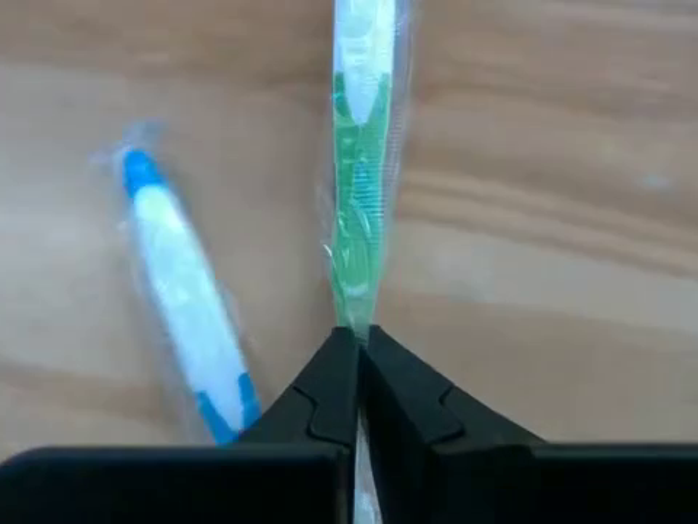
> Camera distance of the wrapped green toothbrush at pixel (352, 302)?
10.5 centimetres
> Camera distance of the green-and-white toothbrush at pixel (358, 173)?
10.2 centimetres
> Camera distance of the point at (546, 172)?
11.2 centimetres
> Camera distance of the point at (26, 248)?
11.5 centimetres
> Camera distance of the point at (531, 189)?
11.2 centimetres
